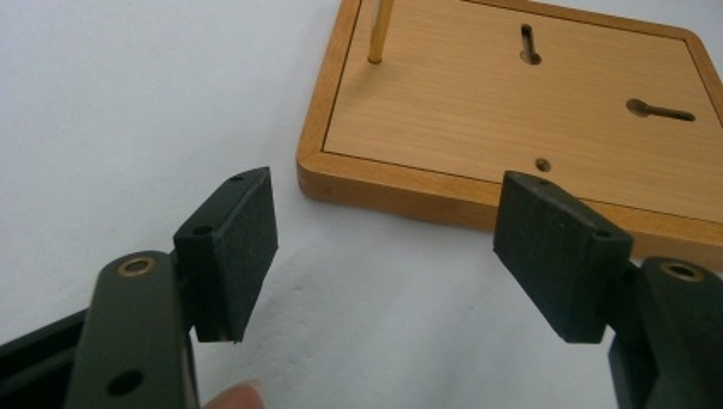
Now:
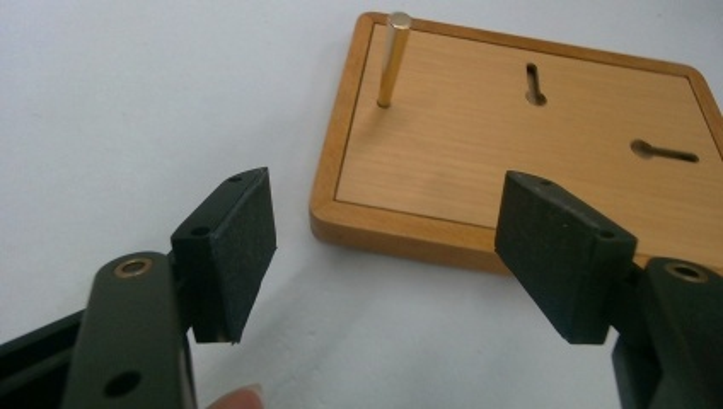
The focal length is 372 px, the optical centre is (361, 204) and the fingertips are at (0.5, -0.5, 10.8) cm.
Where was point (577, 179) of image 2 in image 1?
[572, 135]
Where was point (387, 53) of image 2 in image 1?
[376, 11]
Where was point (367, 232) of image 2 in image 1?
[356, 183]
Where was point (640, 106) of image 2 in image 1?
[636, 67]
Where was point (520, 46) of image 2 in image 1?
[515, 8]
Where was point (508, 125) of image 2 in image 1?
[502, 82]
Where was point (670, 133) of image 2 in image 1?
[667, 93]
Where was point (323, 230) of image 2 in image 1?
[310, 183]
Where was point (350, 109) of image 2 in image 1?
[340, 65]
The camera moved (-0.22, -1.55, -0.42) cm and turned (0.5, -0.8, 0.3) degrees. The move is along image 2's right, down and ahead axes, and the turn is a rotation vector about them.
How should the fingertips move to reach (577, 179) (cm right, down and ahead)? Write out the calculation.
In image 1: (572, 135)
Lens distortion: small
With the camera's turn undone = (572, 135) rotated by (-0.5, 0.8, -0.3) degrees = (578, 137)
Parallax in y = 137 - 179 = -42 px
Pixels from centre = 137 - 204 = -67 px
Depth = (focal length · move down - pixels from centre · move ahead) / parallax = (372 · (-1.55) - (-67) · (-0.42)) / (-42) = (-576.6 - 28.14) / (-42) = -604.74 / (-42) = 14.4 cm
Right of the camera = (x - centre x) · depth / focal length = (577 - 361) · 14.4 / 372 = 8.4 cm
Down from the camera = (y - centre y) · depth / focal length = (179 - 204) · 14.4 / 372 = -1.0 cm
Offset = (right, down, depth) - fingertips = (8.4, -1.0, 14.4) - (0.5, -0.5, 10.8) = (7.9, -0.5, 3.6) cm
Between the fingers? no
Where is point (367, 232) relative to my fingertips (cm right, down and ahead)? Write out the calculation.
In image 1: (356, 183)
Lens distortion: small
With the camera's turn undone = (356, 183) rotated by (-0.5, 0.8, -0.3) degrees = (361, 186)
Parallax in y = 186 - 232 = -46 px
Pixels from centre = 186 - 204 = -18 px
Depth = (focal length · move down - pixels from centre · move ahead) / parallax = (372 · (-1.55) - (-18) · (-0.42)) / (-46) = (-576.6 - 7.56) / (-46) = -584.16 / (-46) = 12.7 cm
Right of the camera = (x - centre x) · depth / focal length = (367 - 361) · 12.7 / 372 = 0.2 cm
Down from the camera = (y - centre y) · depth / focal length = (232 - 204) · 12.7 / 372 = 1.0 cm
Offset = (right, down, depth) - fingertips = (0.2, 1.0, 12.7) - (0.5, -0.5, 10.8) = (-0.3, 1.5, 1.9) cm
Between the fingers? no
